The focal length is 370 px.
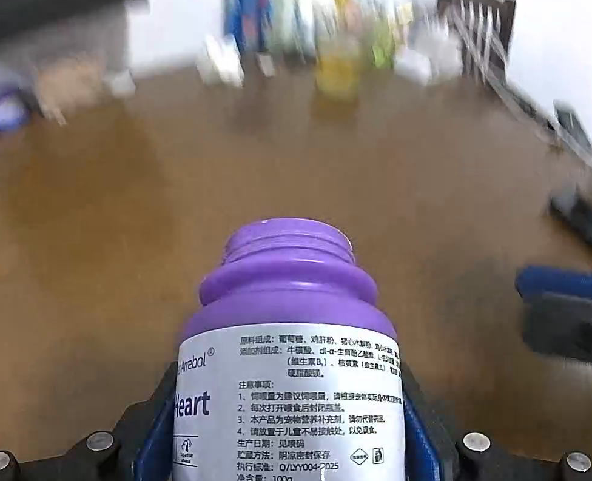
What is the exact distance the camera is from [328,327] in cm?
7.8

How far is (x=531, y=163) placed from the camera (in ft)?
1.30

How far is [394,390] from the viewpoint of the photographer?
81mm

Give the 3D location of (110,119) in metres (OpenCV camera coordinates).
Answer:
(-0.216, -0.146, 0.386)

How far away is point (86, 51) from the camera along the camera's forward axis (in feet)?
1.26

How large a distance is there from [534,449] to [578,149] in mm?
546

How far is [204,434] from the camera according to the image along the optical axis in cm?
6.9

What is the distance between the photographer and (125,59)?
0.51m

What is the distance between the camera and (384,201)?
0.959 feet

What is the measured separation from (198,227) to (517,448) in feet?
0.79

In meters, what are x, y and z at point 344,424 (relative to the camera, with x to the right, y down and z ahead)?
(0.010, 0.037, 0.068)

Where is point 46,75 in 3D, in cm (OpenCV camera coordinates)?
(-31.1, -21.7, 36.1)

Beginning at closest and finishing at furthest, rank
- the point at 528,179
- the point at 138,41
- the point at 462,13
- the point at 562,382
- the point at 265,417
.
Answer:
the point at 265,417 → the point at 562,382 → the point at 528,179 → the point at 138,41 → the point at 462,13

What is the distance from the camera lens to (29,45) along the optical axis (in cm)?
32.5

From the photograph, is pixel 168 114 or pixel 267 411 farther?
pixel 168 114

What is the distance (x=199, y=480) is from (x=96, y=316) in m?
0.16

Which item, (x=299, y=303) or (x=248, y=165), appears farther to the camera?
(x=248, y=165)

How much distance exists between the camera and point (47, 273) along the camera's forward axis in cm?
20.9

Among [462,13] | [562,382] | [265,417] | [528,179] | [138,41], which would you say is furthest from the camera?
[462,13]

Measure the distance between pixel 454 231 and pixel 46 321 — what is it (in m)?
0.29

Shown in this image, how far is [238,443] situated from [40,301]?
0.642ft

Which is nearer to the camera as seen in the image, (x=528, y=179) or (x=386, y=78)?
(x=528, y=179)

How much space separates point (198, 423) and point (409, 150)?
0.35m
